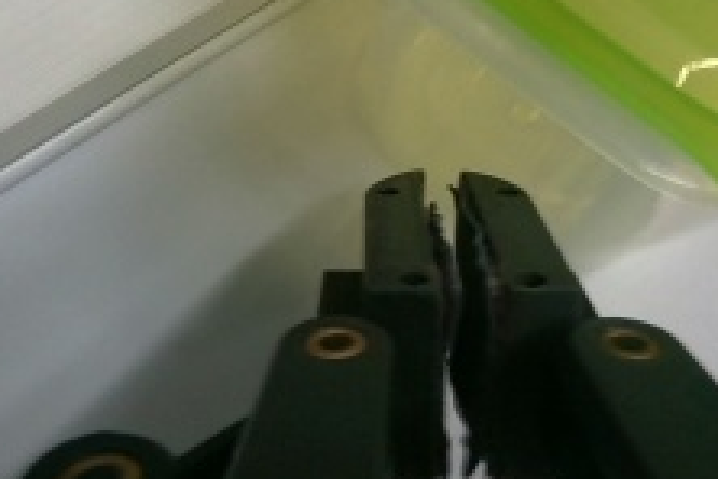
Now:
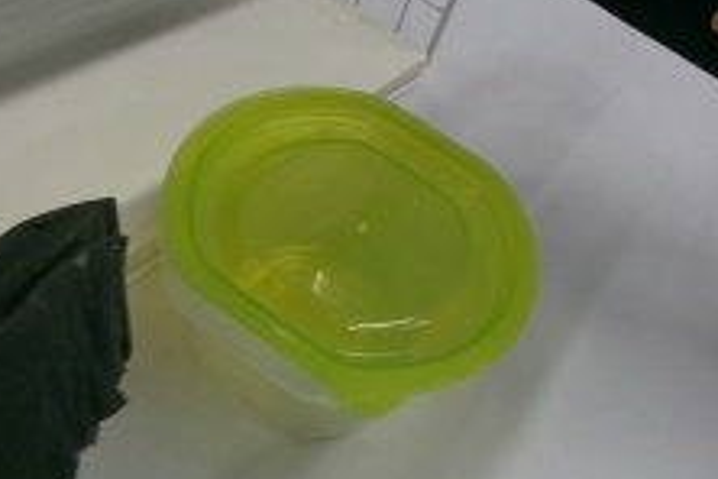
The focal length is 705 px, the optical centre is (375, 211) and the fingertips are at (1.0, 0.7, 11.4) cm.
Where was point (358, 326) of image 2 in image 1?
[695, 73]
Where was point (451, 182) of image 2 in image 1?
out of view
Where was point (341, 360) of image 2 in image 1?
out of view
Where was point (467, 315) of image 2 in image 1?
out of view
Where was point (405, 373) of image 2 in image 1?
out of view
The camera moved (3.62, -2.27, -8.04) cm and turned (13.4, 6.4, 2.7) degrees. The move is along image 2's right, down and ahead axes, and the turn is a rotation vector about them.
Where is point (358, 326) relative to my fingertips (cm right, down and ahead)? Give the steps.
Same point in image 1: (695, 73)
Lens distortion: small
Corrected for the turn = (695, 73) rotated by (-13.4, -6.4, -2.7) degrees = (596, 230)
Disparity in x = 596 - 358 = 238 px
Pixels from centre = 596 - 375 = 221 px
Depth = (focal length * move right - pixels from centre * move ahead) / disparity = (705 * 3.62 - 221 * (-8.04)) / 238 = (2552.1 - (-1776.84)) / 238 = 4328.94 / 238 = 18.2 cm
Right of the camera = (x - centre x) * depth / focal length = (358 - 375) * 18.2 / 705 = -0.4 cm
Down from the camera = (y - centre y) * depth / focal length = (326 - 211) * 18.2 / 705 = 3.0 cm
From the fingertips = (right, down, depth) - fingertips = (-0.4, 3.0, 18.2) - (1.0, 0.7, 11.4) = (-1.4, 2.3, 6.8) cm
Between the fingers? no
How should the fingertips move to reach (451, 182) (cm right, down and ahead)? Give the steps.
Same point in image 1: out of view, so can't triangulate
Depth by eye ~ 22.1 cm
Right of the camera = (x - centre x) * depth / focal length = (451 - 375) * 22.1 / 705 = 2.4 cm
Down from the camera = (y - centre y) * depth / focal length = (182 - 211) * 22.1 / 705 = -0.9 cm
From the fingertips = (right, down, depth) - fingertips = (2.4, -0.9, 22.1) - (1.0, 0.7, 11.4) = (1.4, -1.6, 10.7) cm
Between the fingers? no
